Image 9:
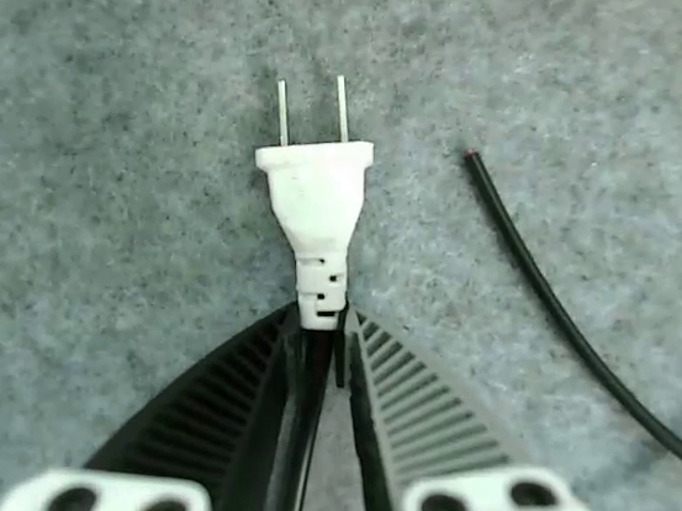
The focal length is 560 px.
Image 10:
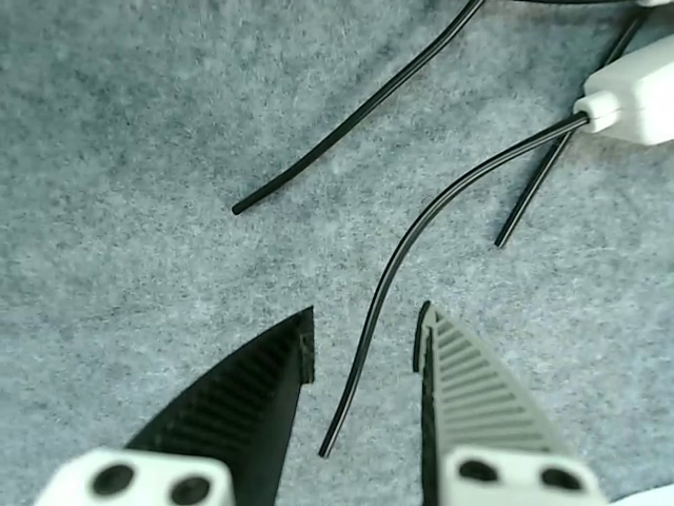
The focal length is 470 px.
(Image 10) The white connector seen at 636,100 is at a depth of 0.12 metres.
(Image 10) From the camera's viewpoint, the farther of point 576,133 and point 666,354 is point 666,354.
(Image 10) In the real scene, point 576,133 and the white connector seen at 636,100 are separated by 0.03 metres, point to point.
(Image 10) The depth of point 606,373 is 0.18 metres.
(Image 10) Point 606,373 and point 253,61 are 0.17 metres apart.
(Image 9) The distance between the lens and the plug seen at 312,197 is 0.11 metres.
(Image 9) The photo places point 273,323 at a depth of 0.11 metres.
